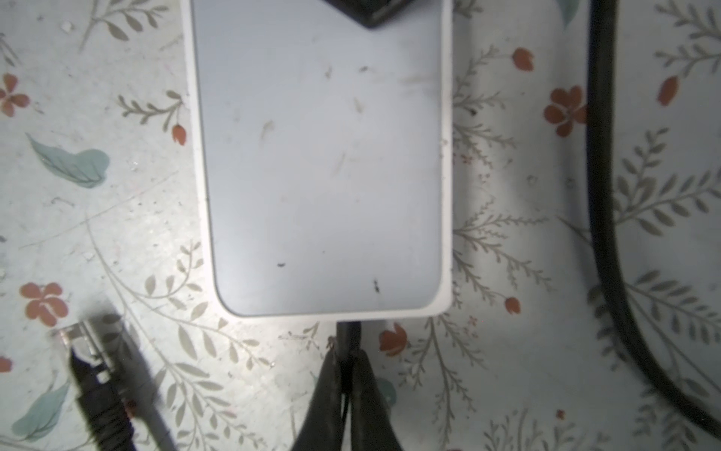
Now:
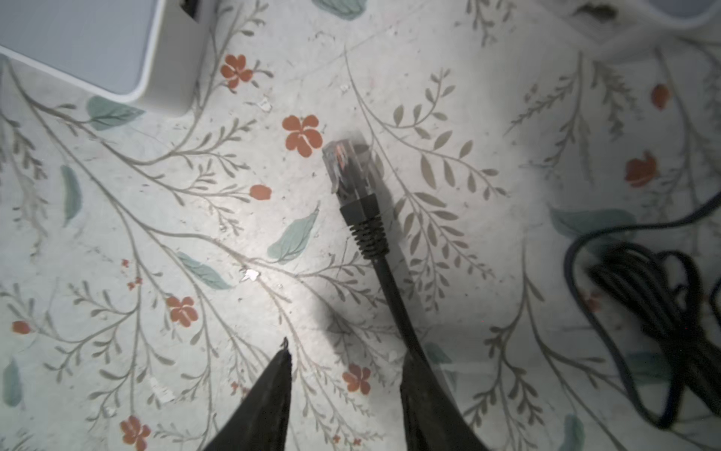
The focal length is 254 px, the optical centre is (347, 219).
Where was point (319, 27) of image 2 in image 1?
[55, 193]
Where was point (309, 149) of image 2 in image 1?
[54, 318]
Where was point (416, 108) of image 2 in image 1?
[169, 279]
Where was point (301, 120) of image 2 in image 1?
[42, 287]
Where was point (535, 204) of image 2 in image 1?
[299, 373]
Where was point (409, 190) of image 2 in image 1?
[169, 361]
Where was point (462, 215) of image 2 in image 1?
[227, 385]
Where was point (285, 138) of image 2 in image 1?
[25, 306]
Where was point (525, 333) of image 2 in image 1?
out of view
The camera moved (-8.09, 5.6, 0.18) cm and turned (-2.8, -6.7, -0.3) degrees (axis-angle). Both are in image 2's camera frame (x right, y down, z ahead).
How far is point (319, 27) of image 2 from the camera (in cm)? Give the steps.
In image 1: (55, 193)
Lens distortion: small, but non-square pixels can throw off triangulation
Estimated depth ≈ 9.8 cm
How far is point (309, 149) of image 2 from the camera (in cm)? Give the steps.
In image 1: (54, 318)
Lens distortion: small
Corrected for the turn = (54, 318) rotated by (2.8, 6.7, 0.3) degrees = (119, 293)
Disparity in x = 119 − 309 = -190 px
Pixels from centre = 119 − 347 = -228 px
Depth = (focal length × move right − pixels from centre × move ahead) / disparity = (254 × (-8.09) − (-228) × 0.18) / (-190) = (-2054.86 − (-41.04)) / (-190) = -2013.82 / (-190) = 10.6 cm
